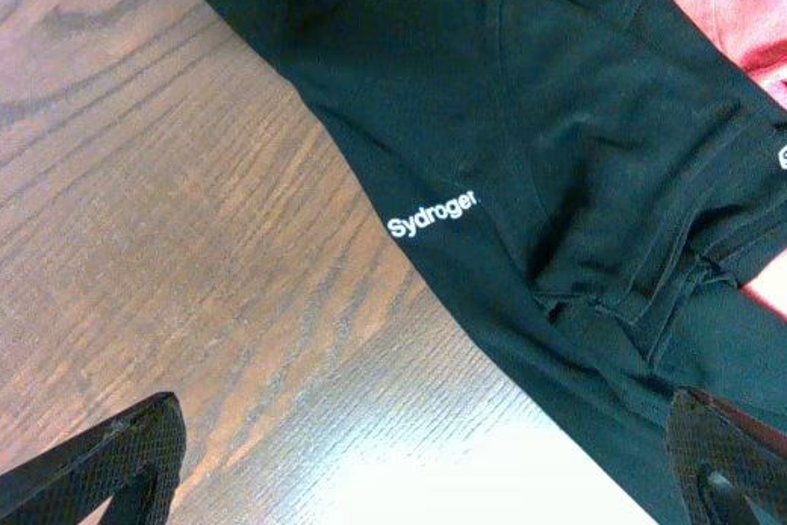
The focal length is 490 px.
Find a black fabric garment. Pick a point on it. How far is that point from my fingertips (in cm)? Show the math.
Where the fingertips would meet: pixel (419, 430), depth ≈ 9.5 cm
Black fabric garment: pixel (568, 149), depth ≈ 29.6 cm
Forward = object depth - fingertip depth = 29.6 - 9.5 = 20.1 cm
Right of the fingertips ≈ 8.9 cm
Down from the fingertips ≈ -9.6 cm
Distance = √(forward² + right² + down²) = √(20.1² + 8.9² + (-9.6)²) = 24.0 cm
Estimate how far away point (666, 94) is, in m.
0.290
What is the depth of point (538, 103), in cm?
29.7
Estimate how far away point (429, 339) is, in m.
0.311
